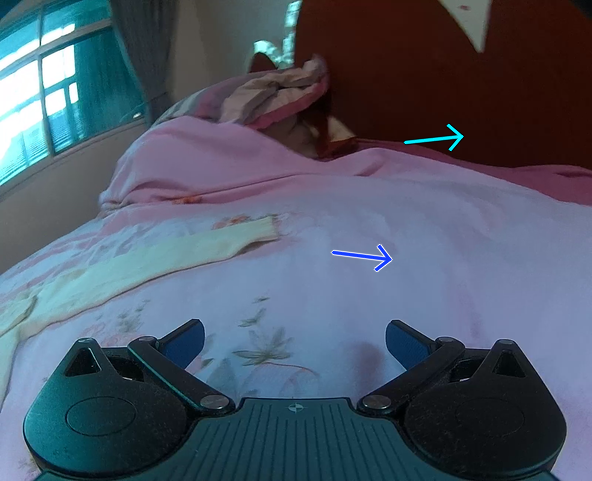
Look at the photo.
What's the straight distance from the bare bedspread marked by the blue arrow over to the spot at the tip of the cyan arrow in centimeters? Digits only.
40.6
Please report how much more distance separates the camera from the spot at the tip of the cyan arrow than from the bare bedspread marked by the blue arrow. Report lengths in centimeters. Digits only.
21.0
